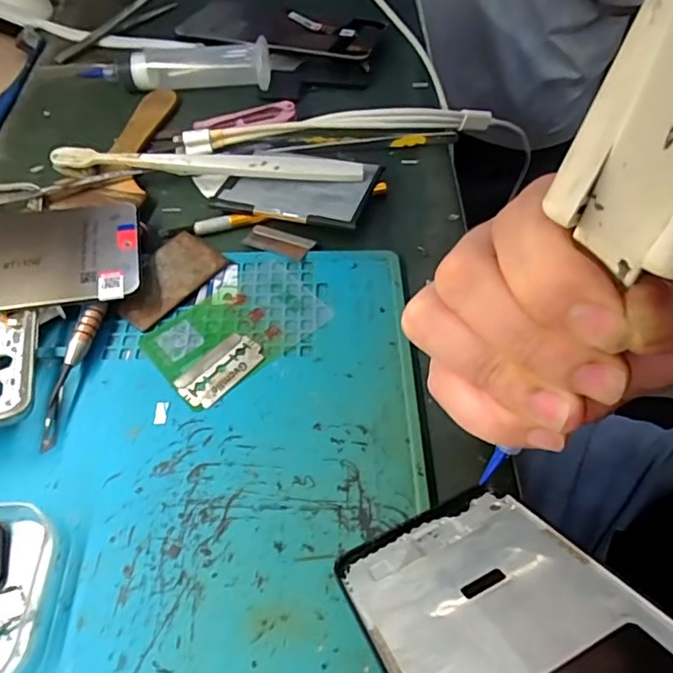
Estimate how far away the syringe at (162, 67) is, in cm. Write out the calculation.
Opposite edges: (77, 74), (271, 74)
Physical span across the view ≈ 14.0 cm
Span in the image = 271 − 77 = 194 px
Focal length ≈ 550 px
Depth = focal length × physical span ÷ span in the image = 550 × 14.0 ÷ 194 = 39.7 cm
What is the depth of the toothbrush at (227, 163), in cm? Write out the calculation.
Opposite edges: (49, 157), (364, 171)
Physical span across the view ≈ 18.9 cm
Span in the image = √((364 − 49)² + (171 − 157)²) = 315 px
Depth = focal length × physical span ÷ span in the image = 550 × 18.9 ÷ 315 = 33.0 cm
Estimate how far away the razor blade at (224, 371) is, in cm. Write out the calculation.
Opposite edges: (184, 400), (253, 340)
Physical span across the view ≈ 4.4 cm
Span in the image = √((253 − 184)² + (400 − 340)²) = 91 px
Depth = focal length × physical span ÷ span in the image = 550 × 4.4 ÷ 91 = 26.6 cm
